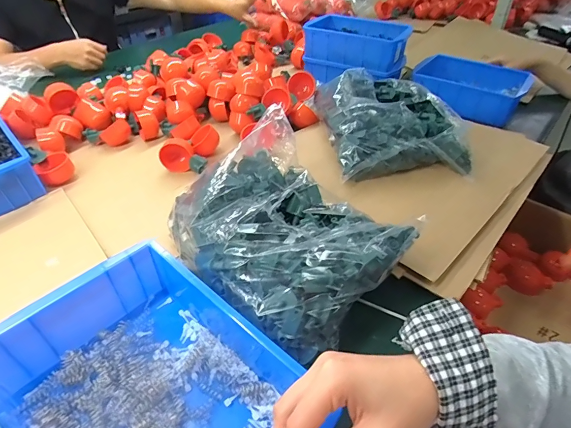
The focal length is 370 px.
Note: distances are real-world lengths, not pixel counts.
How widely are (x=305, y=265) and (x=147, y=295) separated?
0.217 m

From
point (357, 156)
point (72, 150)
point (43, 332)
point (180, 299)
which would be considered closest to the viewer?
point (43, 332)

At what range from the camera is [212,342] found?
42.1 centimetres

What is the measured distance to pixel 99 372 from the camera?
390 millimetres

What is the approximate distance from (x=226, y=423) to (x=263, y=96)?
643mm

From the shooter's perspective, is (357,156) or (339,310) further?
(357,156)

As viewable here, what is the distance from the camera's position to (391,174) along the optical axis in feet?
2.166

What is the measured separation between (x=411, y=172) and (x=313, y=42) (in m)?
0.482

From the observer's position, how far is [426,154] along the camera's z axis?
2.108ft

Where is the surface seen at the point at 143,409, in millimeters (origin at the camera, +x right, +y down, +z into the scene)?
(-139, 191, 364)

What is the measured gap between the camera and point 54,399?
0.377 metres

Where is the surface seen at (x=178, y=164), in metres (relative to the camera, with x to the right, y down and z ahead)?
(-0.210, -0.099, 0.730)

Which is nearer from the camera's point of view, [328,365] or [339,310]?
[328,365]

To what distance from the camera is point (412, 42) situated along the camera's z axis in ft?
5.254

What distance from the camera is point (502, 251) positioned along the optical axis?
755 mm

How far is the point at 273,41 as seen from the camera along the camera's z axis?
1145 mm

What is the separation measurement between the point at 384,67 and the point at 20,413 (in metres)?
0.910

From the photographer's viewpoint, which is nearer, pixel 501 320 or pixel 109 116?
pixel 501 320

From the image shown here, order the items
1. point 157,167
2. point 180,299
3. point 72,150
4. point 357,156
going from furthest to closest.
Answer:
1. point 72,150
2. point 157,167
3. point 357,156
4. point 180,299

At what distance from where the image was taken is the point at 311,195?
52.2 centimetres

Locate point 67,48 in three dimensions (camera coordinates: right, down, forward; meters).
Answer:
(-0.620, -0.472, 1.064)

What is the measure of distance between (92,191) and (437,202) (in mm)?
659

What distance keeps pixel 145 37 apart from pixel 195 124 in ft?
6.196
